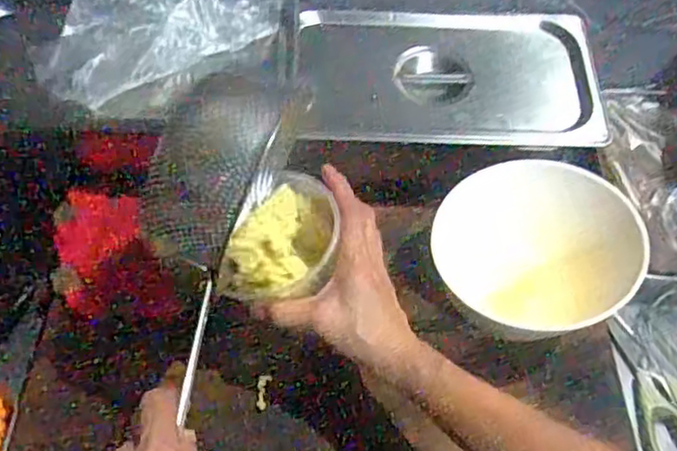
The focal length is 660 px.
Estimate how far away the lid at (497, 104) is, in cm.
65.2
